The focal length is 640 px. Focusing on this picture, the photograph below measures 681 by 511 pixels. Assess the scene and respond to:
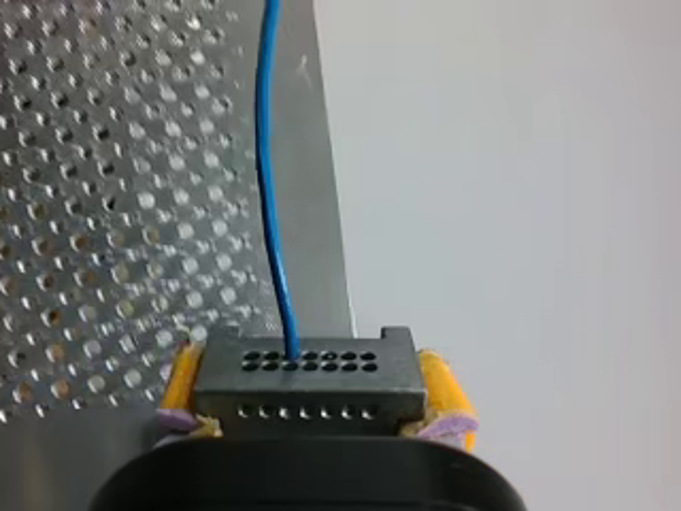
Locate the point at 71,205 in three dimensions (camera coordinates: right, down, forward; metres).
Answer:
(-0.153, -0.029, 0.358)

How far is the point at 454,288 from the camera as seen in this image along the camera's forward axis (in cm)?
41.2

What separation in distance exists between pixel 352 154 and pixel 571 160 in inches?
5.68

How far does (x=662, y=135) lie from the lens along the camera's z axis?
1.441 feet

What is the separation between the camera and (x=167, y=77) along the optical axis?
0.370 meters

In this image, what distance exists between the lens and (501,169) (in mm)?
416

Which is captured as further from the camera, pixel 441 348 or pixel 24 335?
pixel 441 348

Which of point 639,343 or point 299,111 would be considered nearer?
point 299,111

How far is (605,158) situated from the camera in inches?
16.94

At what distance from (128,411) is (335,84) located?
0.750 feet

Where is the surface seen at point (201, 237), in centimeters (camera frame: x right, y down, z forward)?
(-8.1, -1.1, 37.0)

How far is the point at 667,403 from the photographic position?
0.432m

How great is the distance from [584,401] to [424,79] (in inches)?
9.07

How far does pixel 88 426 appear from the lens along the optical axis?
35.2cm

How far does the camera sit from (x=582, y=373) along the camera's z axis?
425 mm

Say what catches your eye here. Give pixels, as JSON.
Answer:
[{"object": "black connector", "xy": [307, 386]}]

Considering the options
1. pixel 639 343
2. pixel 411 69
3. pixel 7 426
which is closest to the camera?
pixel 7 426

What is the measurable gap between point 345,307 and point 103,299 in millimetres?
141
